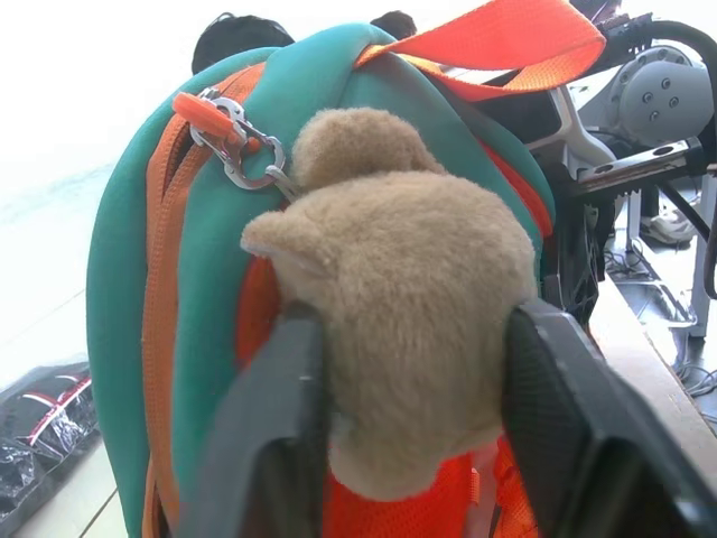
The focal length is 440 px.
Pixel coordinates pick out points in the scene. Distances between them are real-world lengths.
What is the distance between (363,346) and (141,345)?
0.242 ft

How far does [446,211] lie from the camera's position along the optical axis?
8.6 cm

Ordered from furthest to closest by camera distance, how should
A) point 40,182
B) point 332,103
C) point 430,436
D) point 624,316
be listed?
point 40,182 > point 624,316 > point 332,103 > point 430,436

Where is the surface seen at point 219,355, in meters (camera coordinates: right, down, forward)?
(-0.030, 0.018, 0.095)

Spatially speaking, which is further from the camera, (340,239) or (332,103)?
(332,103)

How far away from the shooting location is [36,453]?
1.151 ft

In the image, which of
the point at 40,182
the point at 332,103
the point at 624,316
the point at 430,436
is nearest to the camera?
the point at 430,436

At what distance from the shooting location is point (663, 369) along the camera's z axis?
1.186ft

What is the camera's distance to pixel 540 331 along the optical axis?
0.240 feet

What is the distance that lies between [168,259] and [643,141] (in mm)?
219

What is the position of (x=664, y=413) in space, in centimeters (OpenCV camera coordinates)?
(22.6, 10.5, 32.0)

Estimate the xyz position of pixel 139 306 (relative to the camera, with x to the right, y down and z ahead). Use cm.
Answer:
(-6.1, 1.0, 12.2)

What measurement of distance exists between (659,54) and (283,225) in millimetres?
219

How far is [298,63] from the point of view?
125 mm

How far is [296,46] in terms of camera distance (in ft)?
0.441

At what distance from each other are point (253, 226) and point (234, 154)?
0.029 m

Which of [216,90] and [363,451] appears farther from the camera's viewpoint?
[216,90]

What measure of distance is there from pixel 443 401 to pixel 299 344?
0.028 m

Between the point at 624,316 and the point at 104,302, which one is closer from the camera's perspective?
the point at 104,302

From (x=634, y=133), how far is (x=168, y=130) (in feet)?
0.691

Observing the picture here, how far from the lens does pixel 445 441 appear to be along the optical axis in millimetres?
83

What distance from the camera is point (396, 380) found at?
0.252 ft

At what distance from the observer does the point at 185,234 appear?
0.107 m
